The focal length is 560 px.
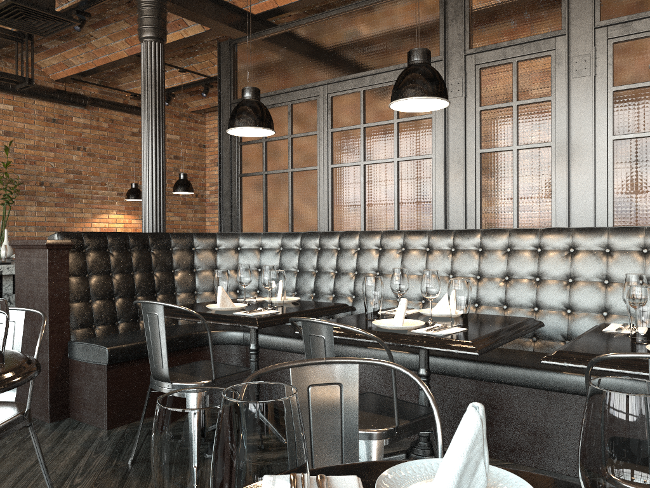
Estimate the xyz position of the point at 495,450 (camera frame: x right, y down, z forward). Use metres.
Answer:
(0.89, 1.07, 2.92)

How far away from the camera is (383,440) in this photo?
2.02 metres

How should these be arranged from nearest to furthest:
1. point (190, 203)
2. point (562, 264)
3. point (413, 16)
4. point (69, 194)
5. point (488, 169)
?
point (562, 264) → point (488, 169) → point (413, 16) → point (69, 194) → point (190, 203)

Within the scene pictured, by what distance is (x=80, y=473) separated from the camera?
2.77m

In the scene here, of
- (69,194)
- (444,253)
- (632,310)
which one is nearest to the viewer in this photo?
(632,310)

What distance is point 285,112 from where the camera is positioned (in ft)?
16.6

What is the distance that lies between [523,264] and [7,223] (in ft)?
21.8

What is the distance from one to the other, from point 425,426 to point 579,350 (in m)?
0.64

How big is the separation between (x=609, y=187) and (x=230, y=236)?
9.11 ft

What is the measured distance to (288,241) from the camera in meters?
4.45

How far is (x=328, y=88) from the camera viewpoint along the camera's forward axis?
4753 millimetres

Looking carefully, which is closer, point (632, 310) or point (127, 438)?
point (632, 310)

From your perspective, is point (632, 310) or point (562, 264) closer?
point (632, 310)

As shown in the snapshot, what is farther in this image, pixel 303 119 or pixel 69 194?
pixel 69 194

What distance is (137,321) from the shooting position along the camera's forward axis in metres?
4.09

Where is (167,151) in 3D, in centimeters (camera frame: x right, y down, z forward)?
(-276, -162, 986)

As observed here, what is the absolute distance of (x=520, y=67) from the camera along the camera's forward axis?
3833 mm

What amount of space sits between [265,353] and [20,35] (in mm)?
4851

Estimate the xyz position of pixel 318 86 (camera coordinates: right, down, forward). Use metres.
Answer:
(-0.06, -1.34, 4.82)

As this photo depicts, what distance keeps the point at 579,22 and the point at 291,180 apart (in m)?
2.54

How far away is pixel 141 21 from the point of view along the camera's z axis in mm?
4842

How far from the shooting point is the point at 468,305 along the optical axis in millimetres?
2462

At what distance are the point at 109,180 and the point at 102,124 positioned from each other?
88 cm
